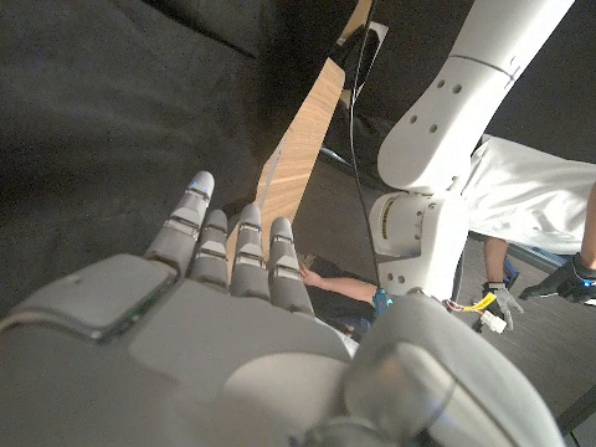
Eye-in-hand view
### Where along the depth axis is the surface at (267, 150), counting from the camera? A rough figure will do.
45 cm, roughly.

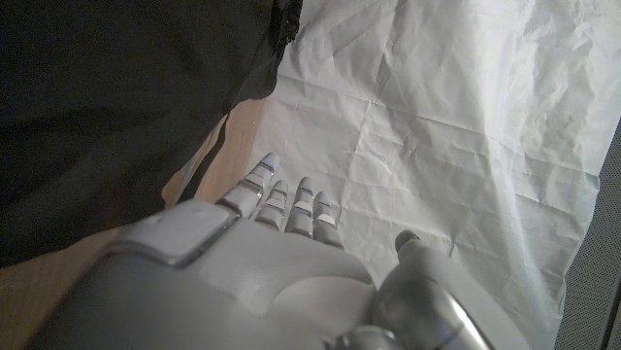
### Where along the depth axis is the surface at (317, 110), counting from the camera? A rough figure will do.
52 cm, roughly.

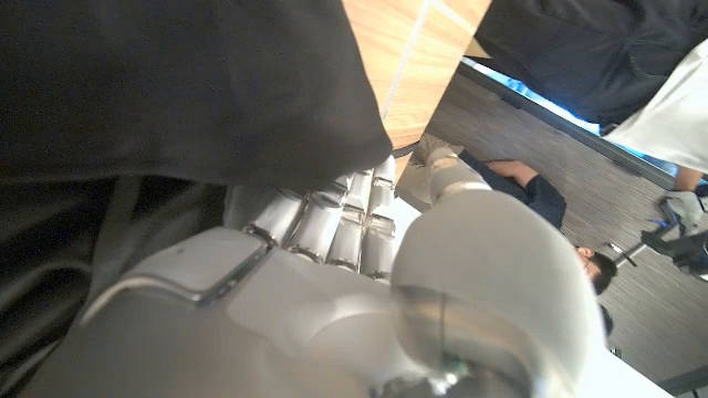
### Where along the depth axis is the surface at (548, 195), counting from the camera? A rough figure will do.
122 cm, roughly.

